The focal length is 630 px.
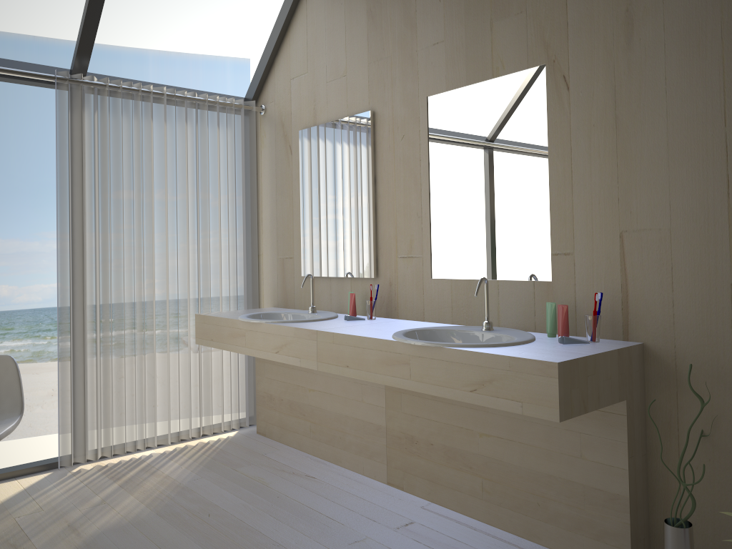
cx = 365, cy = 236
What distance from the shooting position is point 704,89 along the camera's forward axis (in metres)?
2.06

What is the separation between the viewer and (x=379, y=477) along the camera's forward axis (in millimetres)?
3059

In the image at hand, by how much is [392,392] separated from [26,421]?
11729 mm

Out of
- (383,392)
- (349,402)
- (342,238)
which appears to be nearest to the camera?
(383,392)

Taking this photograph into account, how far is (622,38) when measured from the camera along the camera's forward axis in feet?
7.44

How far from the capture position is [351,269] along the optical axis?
3402 mm

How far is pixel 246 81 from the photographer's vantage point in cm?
1419

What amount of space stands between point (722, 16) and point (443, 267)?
4.82ft

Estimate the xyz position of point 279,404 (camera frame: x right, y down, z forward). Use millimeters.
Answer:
(-508, 994, 3735)

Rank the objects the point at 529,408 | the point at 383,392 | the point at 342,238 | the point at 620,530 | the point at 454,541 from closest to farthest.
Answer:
1. the point at 529,408
2. the point at 620,530
3. the point at 454,541
4. the point at 383,392
5. the point at 342,238

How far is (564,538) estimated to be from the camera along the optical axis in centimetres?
230

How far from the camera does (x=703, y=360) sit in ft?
6.76

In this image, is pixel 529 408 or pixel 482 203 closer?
pixel 529 408

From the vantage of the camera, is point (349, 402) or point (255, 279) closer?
point (349, 402)

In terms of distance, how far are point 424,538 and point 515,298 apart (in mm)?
1007

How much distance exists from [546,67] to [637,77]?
0.38 metres

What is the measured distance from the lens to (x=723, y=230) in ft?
6.61

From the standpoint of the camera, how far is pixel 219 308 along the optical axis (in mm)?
3868

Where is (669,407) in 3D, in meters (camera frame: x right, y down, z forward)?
(1.03, 0.58, 2.14)

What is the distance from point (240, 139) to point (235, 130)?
0.07 m

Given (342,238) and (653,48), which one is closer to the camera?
(653,48)

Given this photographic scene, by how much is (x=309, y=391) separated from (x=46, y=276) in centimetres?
1077

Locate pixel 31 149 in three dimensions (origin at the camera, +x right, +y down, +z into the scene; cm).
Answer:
(-656, -170, 1240)
